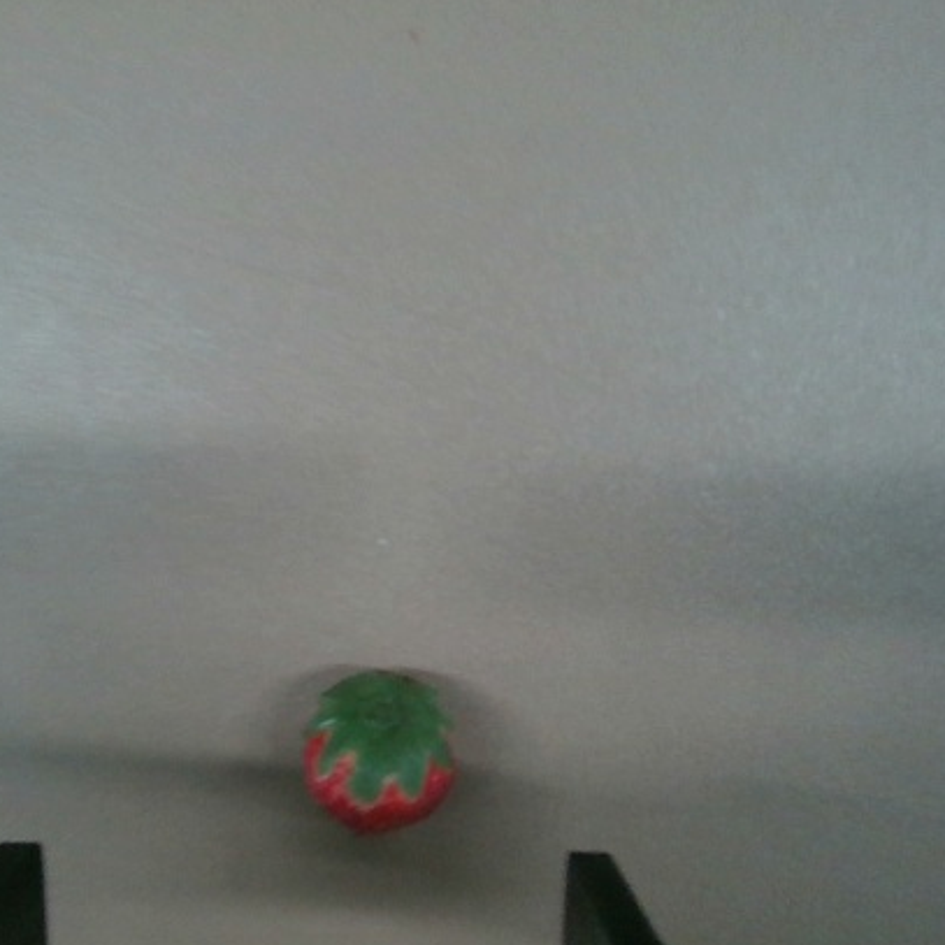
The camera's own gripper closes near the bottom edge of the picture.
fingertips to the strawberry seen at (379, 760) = 1.1 inches
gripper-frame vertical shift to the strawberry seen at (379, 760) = up by 1.0 inches
